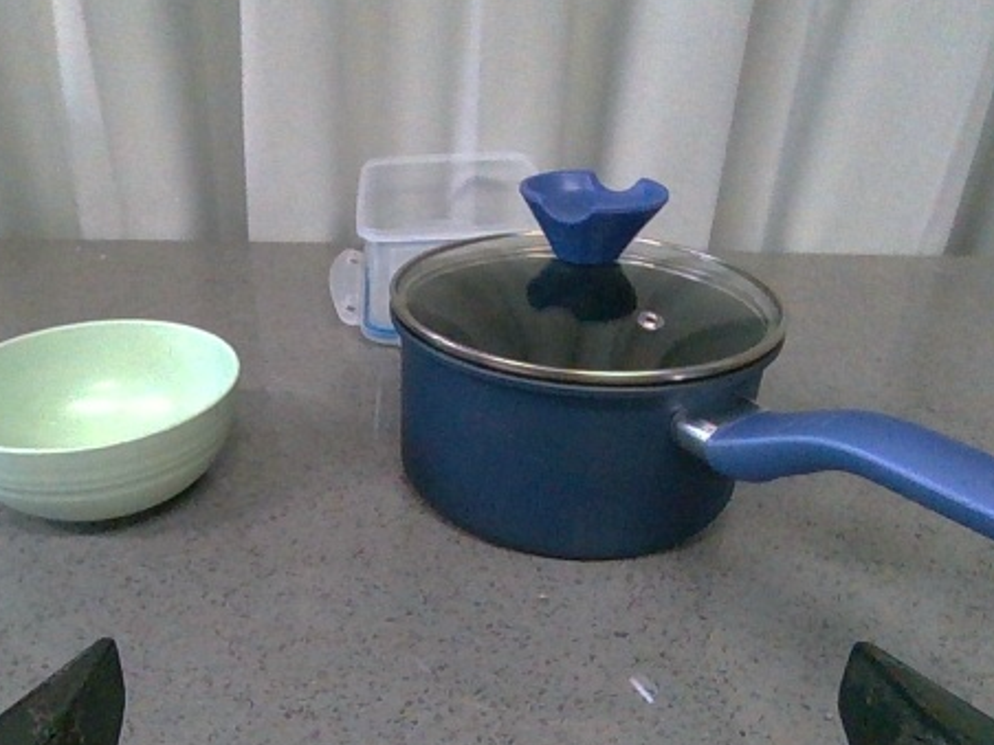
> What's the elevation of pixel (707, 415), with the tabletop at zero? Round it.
7 centimeters
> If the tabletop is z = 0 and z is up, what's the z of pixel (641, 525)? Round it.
2 centimeters
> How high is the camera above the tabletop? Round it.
22 centimeters
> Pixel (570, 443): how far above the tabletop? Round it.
6 centimeters
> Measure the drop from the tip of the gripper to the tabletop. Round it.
15 centimeters
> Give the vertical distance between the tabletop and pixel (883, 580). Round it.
0 centimeters
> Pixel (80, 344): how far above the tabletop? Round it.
5 centimeters
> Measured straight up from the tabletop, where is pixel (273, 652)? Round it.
0 centimeters
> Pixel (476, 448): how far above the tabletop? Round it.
5 centimeters
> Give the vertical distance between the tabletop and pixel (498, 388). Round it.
8 centimeters
